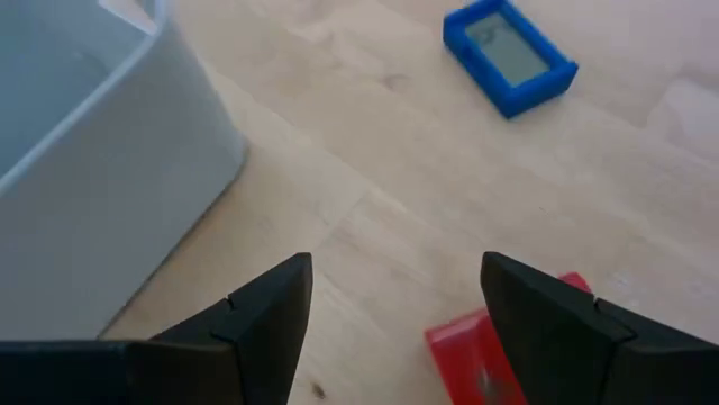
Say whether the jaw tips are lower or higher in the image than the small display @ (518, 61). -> lower
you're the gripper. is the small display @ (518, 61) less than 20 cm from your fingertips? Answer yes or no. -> yes
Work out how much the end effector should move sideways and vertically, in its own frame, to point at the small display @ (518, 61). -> 6.3 cm right; 6.0 cm up
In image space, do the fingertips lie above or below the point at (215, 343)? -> above
